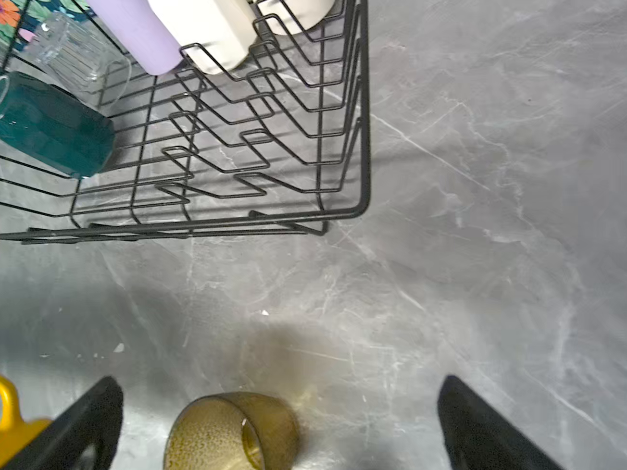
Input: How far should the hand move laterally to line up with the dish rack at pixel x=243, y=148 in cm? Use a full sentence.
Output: Lining my fingers up with the dish rack takes a sideways move of 3.1 cm left.
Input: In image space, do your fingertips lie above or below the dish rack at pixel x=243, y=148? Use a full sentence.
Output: In the image, the fingertips are below the dish rack at pixel x=243, y=148.
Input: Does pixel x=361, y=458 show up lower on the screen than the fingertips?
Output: Yes.
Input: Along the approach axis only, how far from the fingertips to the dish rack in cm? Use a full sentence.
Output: The approach-axis offset between the TCP and the dish rack is 27.7 cm.
